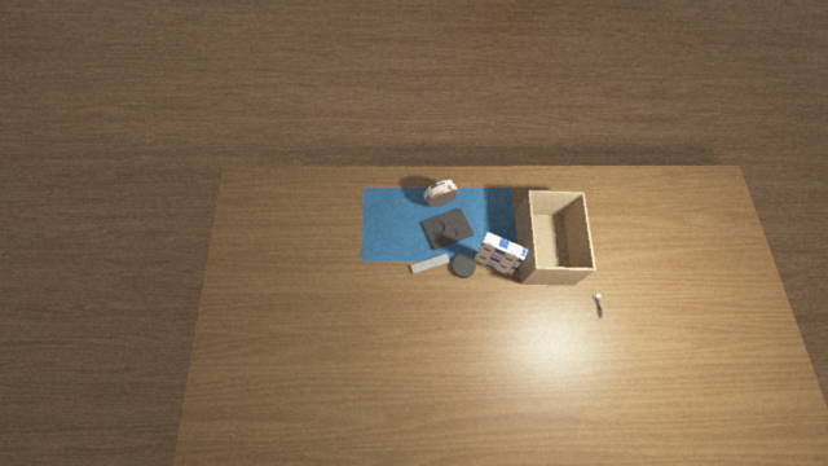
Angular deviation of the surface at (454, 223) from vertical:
89°
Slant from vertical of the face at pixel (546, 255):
90°
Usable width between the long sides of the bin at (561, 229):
125 millimeters
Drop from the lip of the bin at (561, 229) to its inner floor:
125 millimeters
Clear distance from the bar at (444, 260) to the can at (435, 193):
131 millimeters
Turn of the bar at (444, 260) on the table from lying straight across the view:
19°
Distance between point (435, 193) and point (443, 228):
100 millimeters
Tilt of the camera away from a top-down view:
22°
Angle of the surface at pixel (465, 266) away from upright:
90°
